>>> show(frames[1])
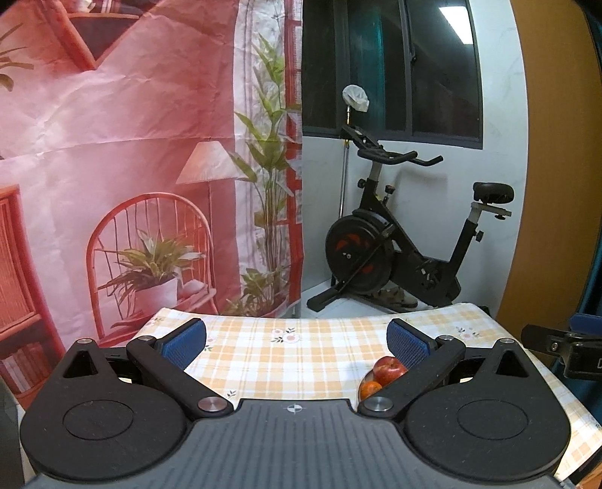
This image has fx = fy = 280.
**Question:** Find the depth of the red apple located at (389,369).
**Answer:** 0.42 metres

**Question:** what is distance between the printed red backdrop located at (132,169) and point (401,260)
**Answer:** 1.28 metres

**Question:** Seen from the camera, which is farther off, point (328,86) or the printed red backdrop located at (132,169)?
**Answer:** Point (328,86)

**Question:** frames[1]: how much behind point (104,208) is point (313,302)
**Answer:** 1.10 metres

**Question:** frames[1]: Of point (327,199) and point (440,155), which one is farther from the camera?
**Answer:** Point (327,199)

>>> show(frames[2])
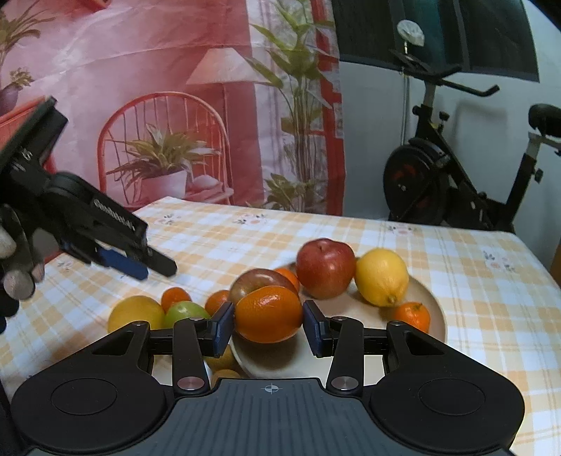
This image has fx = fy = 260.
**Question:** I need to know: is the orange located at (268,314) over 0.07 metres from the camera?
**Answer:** Yes

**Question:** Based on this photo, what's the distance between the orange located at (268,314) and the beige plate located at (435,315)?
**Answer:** 0.17 metres

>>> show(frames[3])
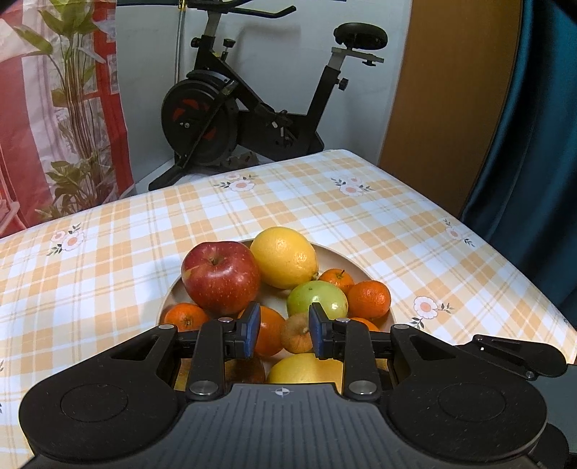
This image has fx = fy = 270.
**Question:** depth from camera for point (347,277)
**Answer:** 0.24 metres

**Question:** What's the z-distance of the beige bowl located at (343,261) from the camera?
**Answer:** 0.26 metres

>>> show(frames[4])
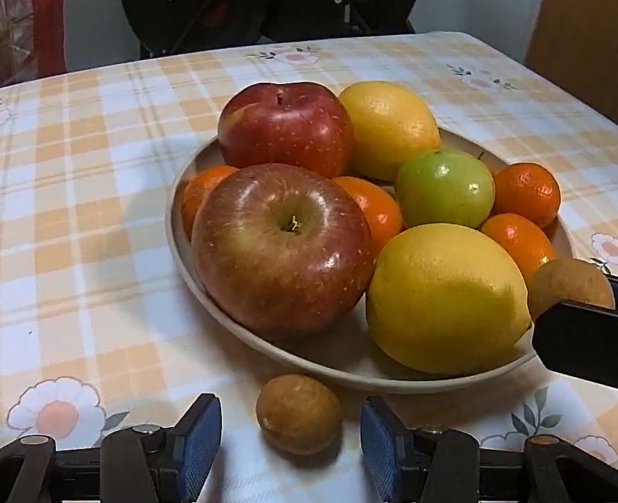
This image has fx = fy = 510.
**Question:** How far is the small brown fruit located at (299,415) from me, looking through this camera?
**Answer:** 0.15 metres

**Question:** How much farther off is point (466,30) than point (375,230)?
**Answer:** 1.05 metres

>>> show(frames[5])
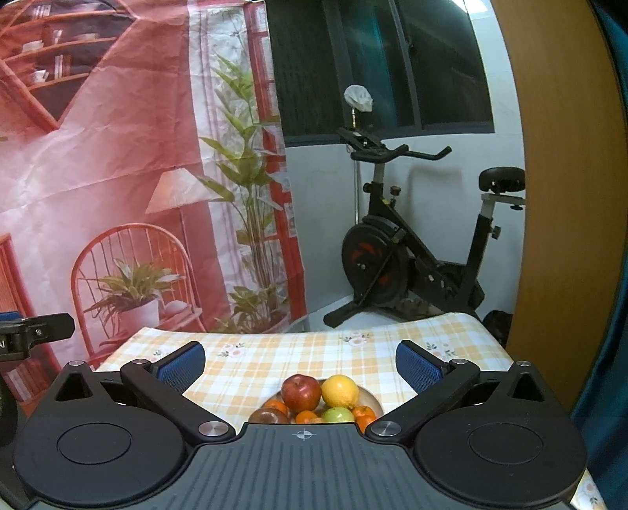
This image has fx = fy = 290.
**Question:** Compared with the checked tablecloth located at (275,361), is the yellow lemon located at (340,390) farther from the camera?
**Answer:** No

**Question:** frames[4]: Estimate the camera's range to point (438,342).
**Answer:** 0.17 metres

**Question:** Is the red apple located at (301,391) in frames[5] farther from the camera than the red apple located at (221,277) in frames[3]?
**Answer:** Yes

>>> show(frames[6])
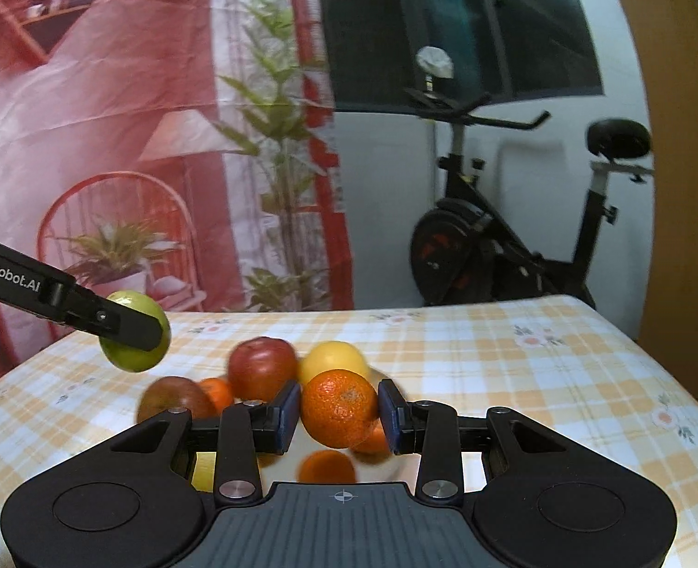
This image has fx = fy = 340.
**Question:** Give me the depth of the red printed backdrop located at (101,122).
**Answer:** 0.58 metres

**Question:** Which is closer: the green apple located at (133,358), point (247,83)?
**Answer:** The green apple located at (133,358)

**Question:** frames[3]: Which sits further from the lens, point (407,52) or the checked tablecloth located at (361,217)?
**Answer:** Point (407,52)

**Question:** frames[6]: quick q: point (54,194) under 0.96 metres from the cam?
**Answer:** Yes

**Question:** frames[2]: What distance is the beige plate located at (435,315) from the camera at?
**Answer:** 0.20 metres

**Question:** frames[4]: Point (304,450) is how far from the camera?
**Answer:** 0.16 metres

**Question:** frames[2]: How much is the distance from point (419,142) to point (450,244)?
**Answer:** 0.96 metres

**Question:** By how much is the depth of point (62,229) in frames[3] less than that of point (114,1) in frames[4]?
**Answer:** 1.05 metres

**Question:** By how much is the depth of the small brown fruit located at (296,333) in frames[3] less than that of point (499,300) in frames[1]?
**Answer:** 1.09 metres

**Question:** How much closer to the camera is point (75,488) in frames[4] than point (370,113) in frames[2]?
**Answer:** 1.21 metres

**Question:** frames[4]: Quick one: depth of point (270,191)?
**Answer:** 0.17 metres

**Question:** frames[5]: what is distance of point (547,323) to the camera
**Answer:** 0.59 metres

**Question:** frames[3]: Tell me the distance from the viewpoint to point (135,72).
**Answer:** 1.00 metres

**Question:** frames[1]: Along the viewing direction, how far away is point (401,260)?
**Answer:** 1.41 metres

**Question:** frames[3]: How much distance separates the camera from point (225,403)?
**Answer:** 0.05 metres

